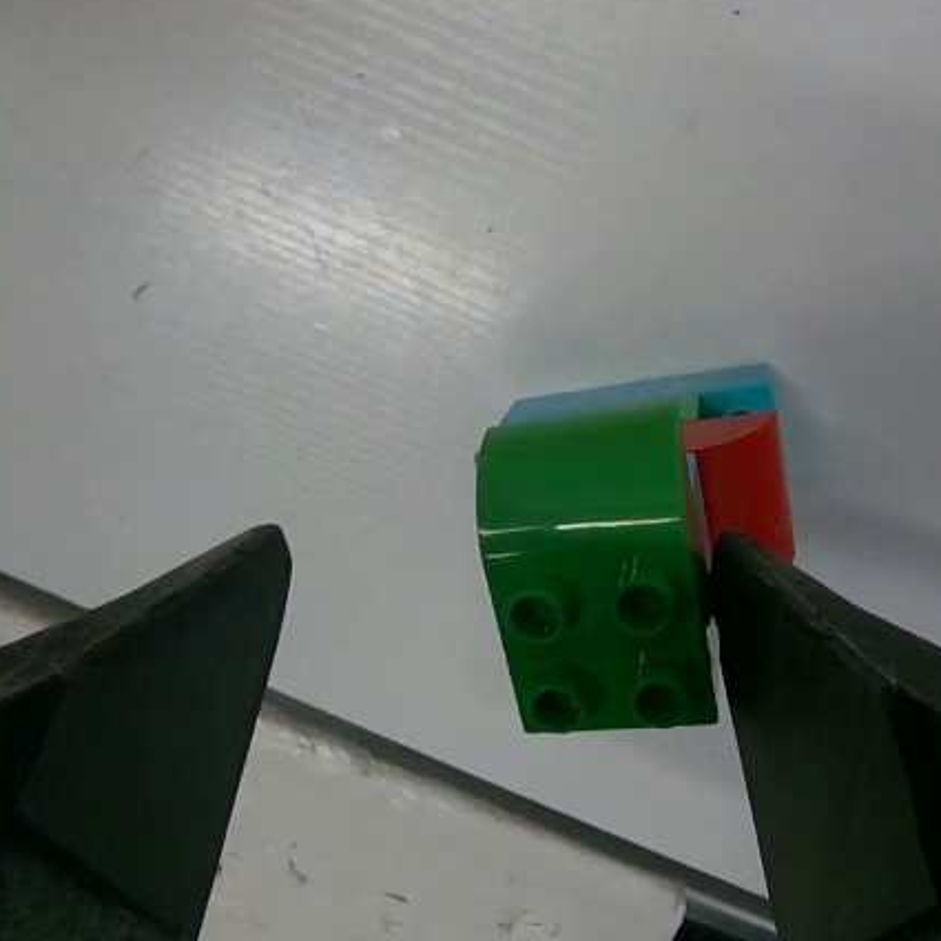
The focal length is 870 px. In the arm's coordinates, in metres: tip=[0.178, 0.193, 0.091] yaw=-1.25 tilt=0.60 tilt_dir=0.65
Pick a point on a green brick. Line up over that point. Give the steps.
Green brick: at (590, 543)
Where the gripper would land: (495, 548)
Error right in the picture: about 0.019 m
Error up in the picture: about 0.009 m
Picture right, in the arm's axes = (cos(yaw), sin(yaw)) = (cos(-1.25), sin(-1.25)) = (0.315, -0.949)
Picture up, in the arm's axes = (-sin(yaw), cos(yaw)) = (0.949, 0.315)
Move = error right * picture right + error up * picture up = 0.019 * (0.315, -0.949) + 0.009 * (0.949, 0.315) = (0.015, -0.015) m
Goal = tip + move = (0.178, 0.193) + (0.015, -0.015) = (0.193, 0.178) m
Distance to move = sqrt(0.015^2 + (-0.015)^2) = 0.021 m
Lined up before the move (within 0.02 m)? 0.021 >= 0.02, so no
